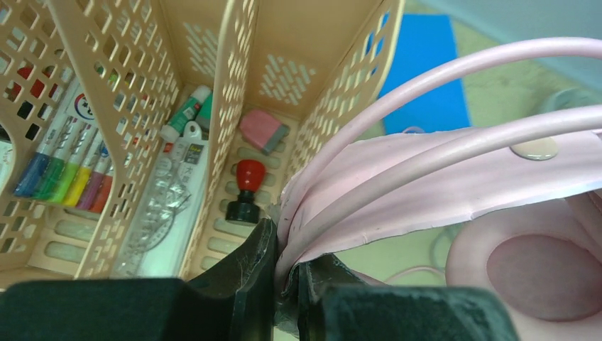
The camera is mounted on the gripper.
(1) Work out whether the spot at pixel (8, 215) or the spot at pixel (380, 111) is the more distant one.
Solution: The spot at pixel (8, 215).
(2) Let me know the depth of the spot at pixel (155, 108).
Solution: 31.0cm.
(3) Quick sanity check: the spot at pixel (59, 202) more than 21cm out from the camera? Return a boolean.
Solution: True
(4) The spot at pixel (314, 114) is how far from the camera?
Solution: 32.1cm.
